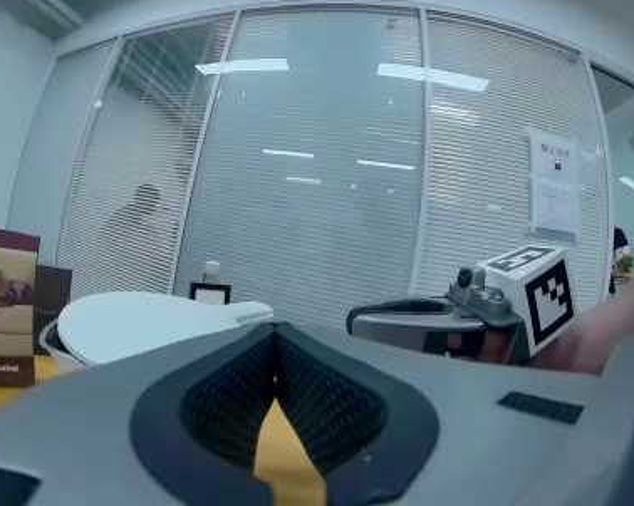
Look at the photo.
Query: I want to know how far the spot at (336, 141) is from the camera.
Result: 1074 millimetres
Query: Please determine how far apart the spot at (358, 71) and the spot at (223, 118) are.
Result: 730 millimetres
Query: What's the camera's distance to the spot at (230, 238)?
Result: 1133 millimetres
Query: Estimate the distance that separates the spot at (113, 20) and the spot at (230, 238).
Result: 2295 millimetres
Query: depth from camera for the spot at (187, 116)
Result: 1136 millimetres
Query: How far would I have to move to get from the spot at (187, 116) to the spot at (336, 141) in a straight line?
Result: 846 millimetres
